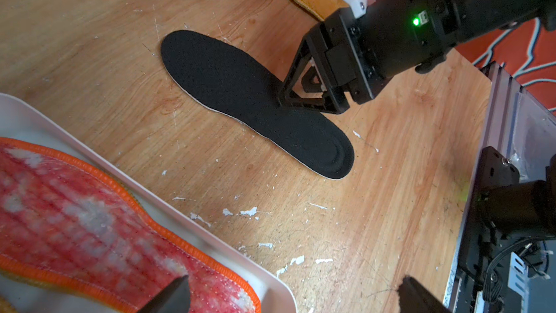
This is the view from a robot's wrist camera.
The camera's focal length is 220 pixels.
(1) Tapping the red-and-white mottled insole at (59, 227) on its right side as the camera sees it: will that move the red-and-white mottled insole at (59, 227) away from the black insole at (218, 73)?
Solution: yes
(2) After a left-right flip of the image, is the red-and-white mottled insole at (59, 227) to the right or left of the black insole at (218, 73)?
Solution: right
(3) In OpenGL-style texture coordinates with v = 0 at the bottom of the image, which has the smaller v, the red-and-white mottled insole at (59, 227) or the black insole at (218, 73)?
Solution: the red-and-white mottled insole
